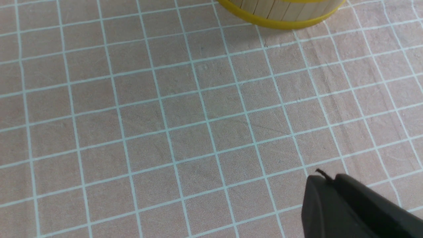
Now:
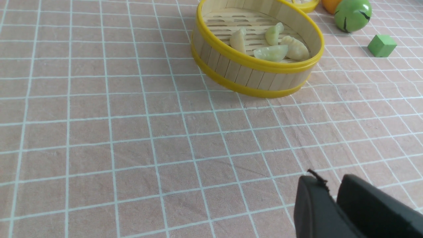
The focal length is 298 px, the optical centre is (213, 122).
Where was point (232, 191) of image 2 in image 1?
[248, 154]
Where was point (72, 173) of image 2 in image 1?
[82, 145]
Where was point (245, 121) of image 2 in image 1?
[264, 65]
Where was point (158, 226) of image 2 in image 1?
[173, 196]
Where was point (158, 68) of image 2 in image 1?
[162, 0]
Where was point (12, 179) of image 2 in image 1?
[26, 157]
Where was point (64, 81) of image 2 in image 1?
[56, 32]
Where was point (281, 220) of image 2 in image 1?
[298, 182]
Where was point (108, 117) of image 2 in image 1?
[110, 75]
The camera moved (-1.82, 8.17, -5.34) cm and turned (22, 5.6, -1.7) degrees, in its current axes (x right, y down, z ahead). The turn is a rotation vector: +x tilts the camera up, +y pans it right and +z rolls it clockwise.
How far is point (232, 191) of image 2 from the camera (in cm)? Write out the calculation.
Same point in image 1: (248, 154)
Lens distortion: small
Without the rotation = (248, 154) rotated by (-22, -5.6, 1.7) degrees = (218, 281)
Shift in y = 281 - 191 = 90 px
Pixels from centre = 281 - 122 = 159 px
Depth = (focal length * move down - pixels from centre * move ahead) / shift = (298 * 8.17 - 159 * (-5.34)) / 90 = (2434.66 - (-849.06)) / 90 = 3283.72 / 90 = 36.5 cm
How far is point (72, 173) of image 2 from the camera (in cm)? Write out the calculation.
Same point in image 1: (82, 145)
Lens distortion: small
Without the rotation = (82, 145) rotated by (-22, -5.6, 1.7) degrees = (25, 270)
Shift in y = 270 - 173 = 97 px
Pixels from centre = 270 - 122 = 148 px
Depth = (focal length * move down - pixels from centre * move ahead) / shift = (298 * 8.17 - 148 * (-5.34)) / 97 = (2434.66 - (-790.32)) / 97 = 3224.98 / 97 = 33.2 cm
